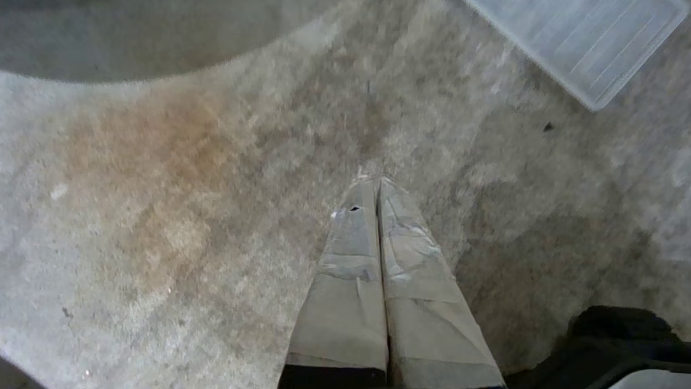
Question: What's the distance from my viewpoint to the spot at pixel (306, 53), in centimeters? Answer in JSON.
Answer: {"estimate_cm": 57}

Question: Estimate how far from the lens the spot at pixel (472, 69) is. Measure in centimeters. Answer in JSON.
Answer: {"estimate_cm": 57}

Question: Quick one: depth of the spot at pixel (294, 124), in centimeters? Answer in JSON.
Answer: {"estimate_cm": 57}

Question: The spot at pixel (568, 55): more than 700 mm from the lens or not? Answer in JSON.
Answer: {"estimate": false}

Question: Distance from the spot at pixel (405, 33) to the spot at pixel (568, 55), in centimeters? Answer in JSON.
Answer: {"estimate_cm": 22}

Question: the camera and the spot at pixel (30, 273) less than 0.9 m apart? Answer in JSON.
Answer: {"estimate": true}

